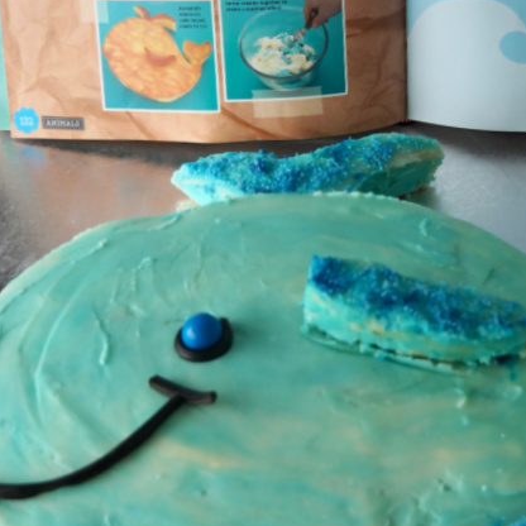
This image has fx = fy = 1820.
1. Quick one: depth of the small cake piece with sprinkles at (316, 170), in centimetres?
Roughly 73.1cm.
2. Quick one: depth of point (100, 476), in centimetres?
Roughly 57.7cm.
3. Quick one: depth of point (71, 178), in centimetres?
Roughly 81.0cm.
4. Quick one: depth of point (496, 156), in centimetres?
Roughly 82.1cm.
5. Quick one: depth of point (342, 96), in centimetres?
Roughly 82.3cm.
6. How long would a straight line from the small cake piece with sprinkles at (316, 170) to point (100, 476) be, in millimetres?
Approximately 192mm.
